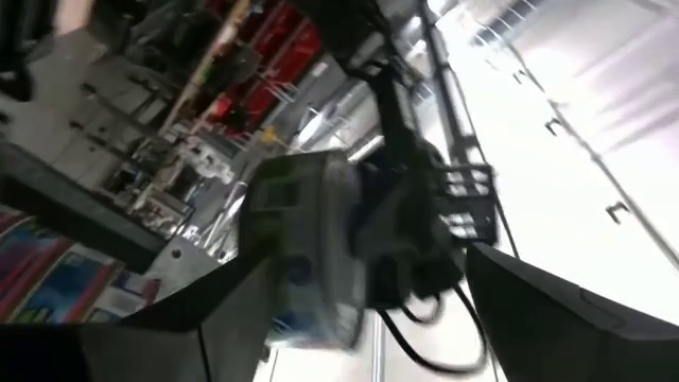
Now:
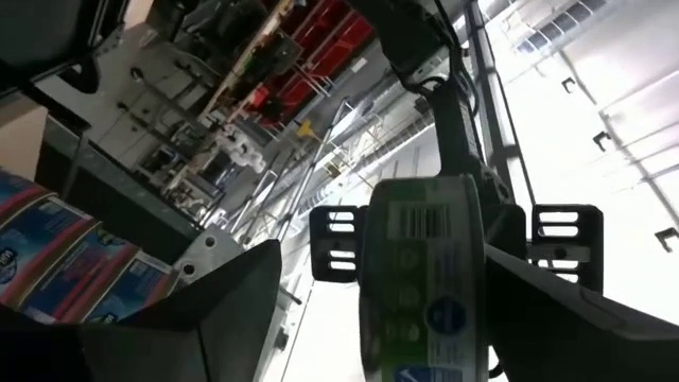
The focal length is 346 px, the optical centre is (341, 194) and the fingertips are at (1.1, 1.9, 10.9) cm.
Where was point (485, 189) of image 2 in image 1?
[416, 161]
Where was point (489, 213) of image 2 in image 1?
[390, 176]
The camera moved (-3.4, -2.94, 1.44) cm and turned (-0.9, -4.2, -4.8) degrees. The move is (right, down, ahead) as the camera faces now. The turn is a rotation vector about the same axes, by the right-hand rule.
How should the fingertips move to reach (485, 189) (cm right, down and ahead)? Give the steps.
Same point in image 1: (416, 161)
Lens distortion: small
With the camera's turn undone = (416, 161) rotated by (0.9, 4.2, 4.8) degrees = (446, 162)
Shift in x = 446 − 485 = -39 px
Pixels from centre = 446 − 341 = 105 px
Depth = (focal length × move right − pixels from centre × move ahead) / shift = (346 × (-3.4) − 105 × 1.44) / (-39) = (-1176.4 − 151.2) / (-39) = -1327.6 / (-39) = 34.0 cm
Right of the camera = (x − centre x) × depth / focal length = (485 − 341) × 34.0 / 346 = 14.2 cm
Down from the camera = (y − centre y) × depth / focal length = (189 − 194) × 34.0 / 346 = -0.5 cm
From the fingertips = (right, down, depth) − fingertips = (14.2, -0.5, 34.0) − (1.1, 1.9, 10.9) = (13.1, -2.4, 23.1) cm
Between the fingers? no
